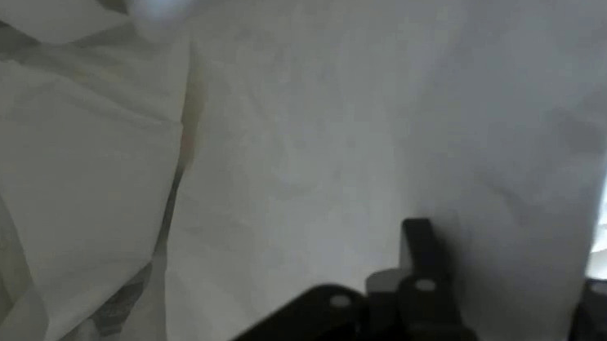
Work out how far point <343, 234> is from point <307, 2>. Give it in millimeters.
77

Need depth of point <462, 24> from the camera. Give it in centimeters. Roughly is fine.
14

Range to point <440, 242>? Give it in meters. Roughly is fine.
0.15

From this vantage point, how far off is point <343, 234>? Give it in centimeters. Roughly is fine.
20

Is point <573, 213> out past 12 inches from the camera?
no

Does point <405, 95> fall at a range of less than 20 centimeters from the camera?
yes

